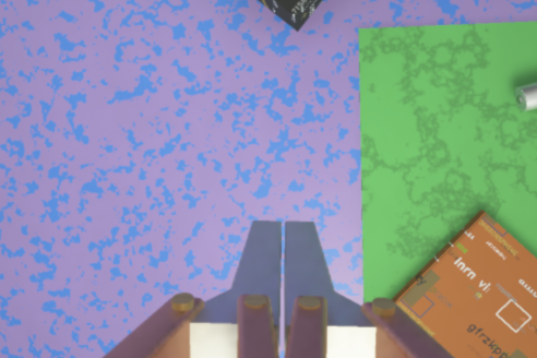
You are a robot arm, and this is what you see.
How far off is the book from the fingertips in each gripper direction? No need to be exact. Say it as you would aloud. Right sixteen centimetres, then down thirteen centimetres, then forward eighteen centimetres.
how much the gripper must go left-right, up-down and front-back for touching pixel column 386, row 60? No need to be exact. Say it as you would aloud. Right eight centimetres, then up five centimetres, then forward twenty-one centimetres.
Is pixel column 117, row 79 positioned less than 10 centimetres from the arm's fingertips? Nope.
